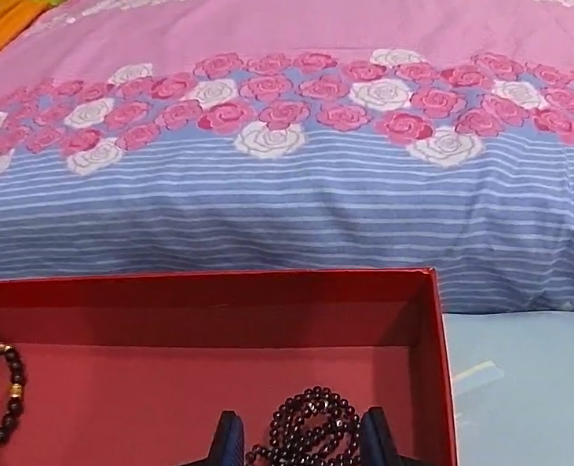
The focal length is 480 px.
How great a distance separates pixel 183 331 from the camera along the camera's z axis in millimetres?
200

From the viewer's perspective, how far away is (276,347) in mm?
202

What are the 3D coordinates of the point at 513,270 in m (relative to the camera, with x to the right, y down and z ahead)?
(0.108, 0.015, 0.215)

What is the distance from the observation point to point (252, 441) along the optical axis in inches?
6.89

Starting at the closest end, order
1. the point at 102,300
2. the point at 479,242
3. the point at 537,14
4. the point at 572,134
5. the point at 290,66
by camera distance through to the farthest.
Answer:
the point at 102,300, the point at 479,242, the point at 572,134, the point at 290,66, the point at 537,14

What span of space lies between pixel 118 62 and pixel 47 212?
17.6 centimetres

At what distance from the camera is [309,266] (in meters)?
0.236

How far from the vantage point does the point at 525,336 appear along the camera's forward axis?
0.191 meters

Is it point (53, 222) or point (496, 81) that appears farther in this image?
point (496, 81)

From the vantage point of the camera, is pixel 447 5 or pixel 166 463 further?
pixel 447 5

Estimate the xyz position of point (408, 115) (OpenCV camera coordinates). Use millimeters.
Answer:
(68, -68, 265)

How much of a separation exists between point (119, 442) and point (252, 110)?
198 mm

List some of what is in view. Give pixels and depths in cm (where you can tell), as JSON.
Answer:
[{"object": "red box", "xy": [173, 290], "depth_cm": 18.4}, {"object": "bunched dark-red bead strand", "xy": [302, 459]}]

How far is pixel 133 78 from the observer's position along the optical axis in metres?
0.346

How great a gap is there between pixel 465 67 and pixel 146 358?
0.266m

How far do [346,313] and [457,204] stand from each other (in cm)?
7.9

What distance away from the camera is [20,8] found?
1.808 feet

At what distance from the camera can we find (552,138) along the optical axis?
0.780 feet
